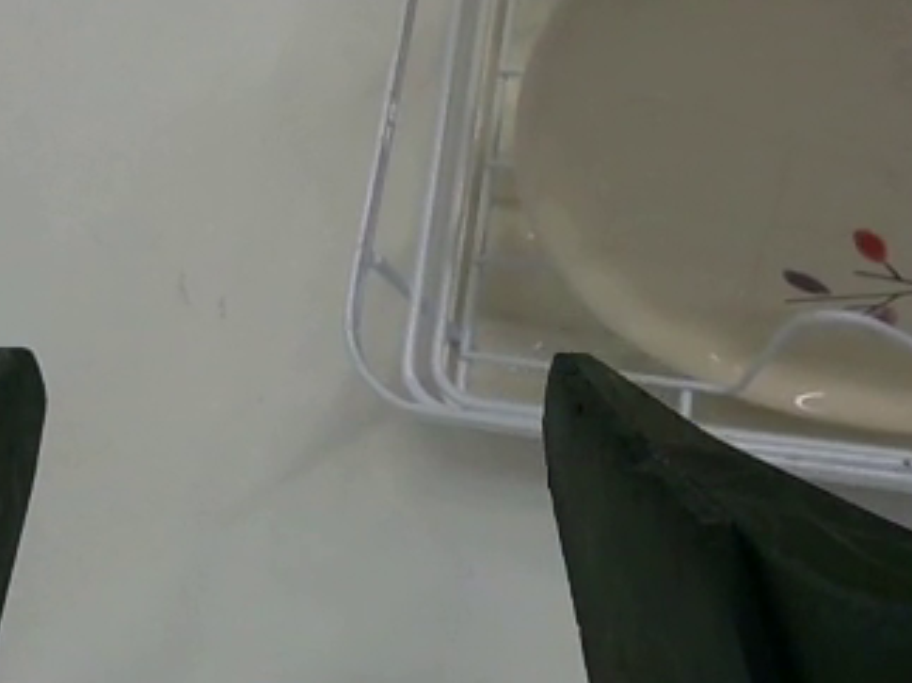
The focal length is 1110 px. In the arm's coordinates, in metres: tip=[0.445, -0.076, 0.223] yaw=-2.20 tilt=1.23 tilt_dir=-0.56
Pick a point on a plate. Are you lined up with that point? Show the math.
Plate: pixel (876, 83)
Where the gripper would land, going straight down: (448, 489)
Gap right in the picture ≈ 0.105 m
Gap up in the picture ≈ 0.064 m
Picture right, in the arm's axes = (cos(yaw), sin(yaw)) = (cos(-2.20), sin(-2.20)) = (-0.589, -0.808)
Picture up, in the arm's axes = (-sin(yaw), cos(yaw)) = (0.808, -0.589)
Move = gap right * picture right + gap up * picture up = 0.105 * (-0.589, -0.808) + 0.064 * (0.808, -0.589) = (-0.010, -0.123) m
Target = tip + move = (0.445, -0.076) + (-0.010, -0.123) = (0.435, -0.199) m
Distance to move = sqrt((-0.010)^2 + (-0.123)^2) = 0.123 m
Lined up (within 0.02 m)? 0.123 >= 0.02, so no
